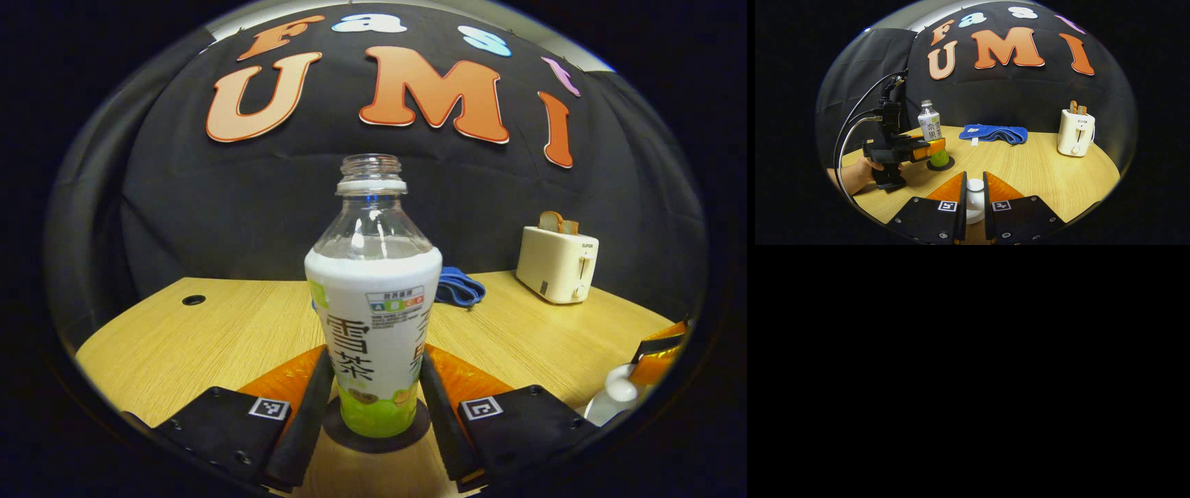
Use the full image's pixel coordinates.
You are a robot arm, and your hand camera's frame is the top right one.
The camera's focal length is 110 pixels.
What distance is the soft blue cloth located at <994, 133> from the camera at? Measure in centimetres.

45.3 cm.

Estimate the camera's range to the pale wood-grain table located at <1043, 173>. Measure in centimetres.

20.6 cm.

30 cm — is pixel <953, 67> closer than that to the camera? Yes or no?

No.

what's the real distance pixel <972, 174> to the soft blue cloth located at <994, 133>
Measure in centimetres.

24.5 cm.

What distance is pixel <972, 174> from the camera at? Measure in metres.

0.253 m.

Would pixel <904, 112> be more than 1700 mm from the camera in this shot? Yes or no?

No.

